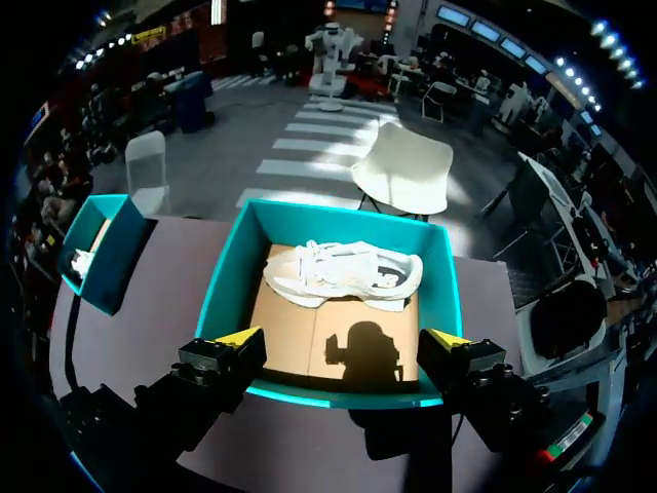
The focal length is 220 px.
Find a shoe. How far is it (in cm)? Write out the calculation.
Location: (309, 274)
Edge pixels: (264, 271), (421, 278)
Apparent size = sqrt((421 - 264)^2 + (278 - 271)^2) = 157 px
Actual size: about 27.4 cm
Distance = focal length * actual size / apparent size = 220 * 27.4 / 157 = 38.4 cm
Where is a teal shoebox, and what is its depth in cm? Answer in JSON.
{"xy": [265, 223], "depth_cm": 40.8}
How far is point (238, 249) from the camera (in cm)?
33.9
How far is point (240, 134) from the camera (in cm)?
213.6
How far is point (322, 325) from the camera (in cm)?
39.1
